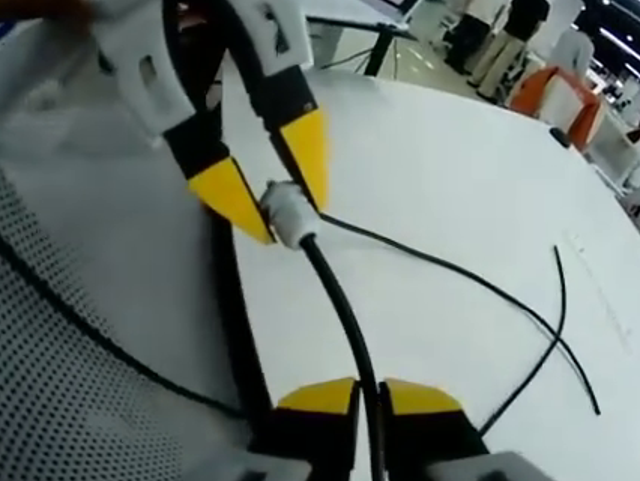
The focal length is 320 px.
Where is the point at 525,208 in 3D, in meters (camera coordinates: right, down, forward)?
(0.365, -0.059, 0.481)

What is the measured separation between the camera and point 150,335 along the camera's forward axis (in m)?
0.231

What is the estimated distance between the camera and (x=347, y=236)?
1.124 ft

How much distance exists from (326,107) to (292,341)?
391 mm

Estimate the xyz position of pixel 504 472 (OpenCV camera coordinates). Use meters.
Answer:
(0.037, 0.051, 0.046)

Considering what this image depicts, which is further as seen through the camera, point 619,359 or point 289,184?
point 619,359

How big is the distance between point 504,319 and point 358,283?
0.610 feet

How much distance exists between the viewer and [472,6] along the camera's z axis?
2.991 metres

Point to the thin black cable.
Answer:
(341, 305)

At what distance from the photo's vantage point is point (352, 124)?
1.595 ft

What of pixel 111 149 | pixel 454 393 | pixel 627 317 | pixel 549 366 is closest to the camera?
pixel 454 393

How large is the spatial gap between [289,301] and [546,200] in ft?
1.847

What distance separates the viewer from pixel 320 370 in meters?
0.249

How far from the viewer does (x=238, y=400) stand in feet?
0.726

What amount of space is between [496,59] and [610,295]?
3785 mm

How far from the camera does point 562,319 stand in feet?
1.117

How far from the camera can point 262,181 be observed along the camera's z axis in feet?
1.184

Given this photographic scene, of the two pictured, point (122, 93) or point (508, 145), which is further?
point (508, 145)
